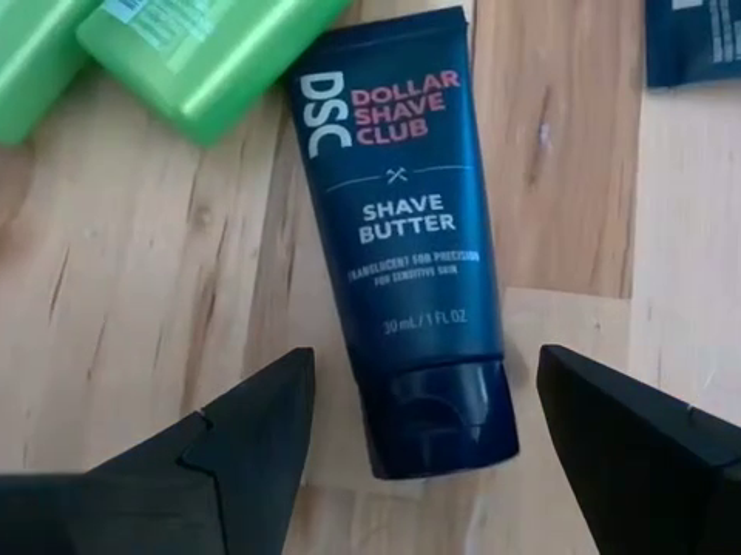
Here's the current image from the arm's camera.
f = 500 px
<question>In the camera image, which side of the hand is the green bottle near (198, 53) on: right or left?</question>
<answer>left</answer>
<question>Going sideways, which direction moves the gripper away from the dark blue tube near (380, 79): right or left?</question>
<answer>right</answer>
